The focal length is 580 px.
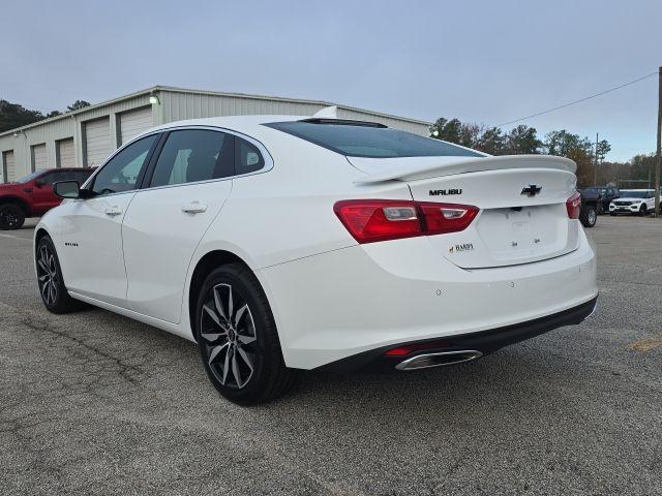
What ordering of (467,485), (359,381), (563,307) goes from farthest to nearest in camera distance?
(359,381) > (563,307) > (467,485)

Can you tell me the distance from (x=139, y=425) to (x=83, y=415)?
1.12ft

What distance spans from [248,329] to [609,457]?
174 centimetres

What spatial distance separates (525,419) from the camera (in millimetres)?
2896

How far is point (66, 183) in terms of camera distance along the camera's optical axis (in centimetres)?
480

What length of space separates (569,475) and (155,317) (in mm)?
2522

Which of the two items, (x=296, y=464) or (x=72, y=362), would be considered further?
(x=72, y=362)

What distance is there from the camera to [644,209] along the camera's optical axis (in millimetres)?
31047

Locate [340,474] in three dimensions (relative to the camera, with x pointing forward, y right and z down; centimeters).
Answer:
(238, 4, 93)

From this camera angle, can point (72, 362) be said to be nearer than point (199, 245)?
No

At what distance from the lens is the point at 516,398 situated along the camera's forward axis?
3.16 metres

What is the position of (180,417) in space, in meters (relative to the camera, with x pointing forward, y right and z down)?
(2.95, -0.76, 0.86)

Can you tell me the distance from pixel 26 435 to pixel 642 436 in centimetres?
289

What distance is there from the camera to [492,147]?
71.6m

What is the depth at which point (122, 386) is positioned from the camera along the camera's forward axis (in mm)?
3383

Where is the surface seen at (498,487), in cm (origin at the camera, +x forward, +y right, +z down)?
(227, 65, 94)

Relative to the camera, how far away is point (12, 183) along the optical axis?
16.5 m

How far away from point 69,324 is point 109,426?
2.28 meters

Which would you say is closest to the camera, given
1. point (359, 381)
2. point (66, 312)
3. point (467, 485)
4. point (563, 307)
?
point (467, 485)

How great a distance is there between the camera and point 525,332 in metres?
2.62

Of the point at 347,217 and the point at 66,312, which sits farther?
the point at 66,312

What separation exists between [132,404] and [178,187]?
1285 millimetres

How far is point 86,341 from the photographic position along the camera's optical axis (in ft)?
14.2
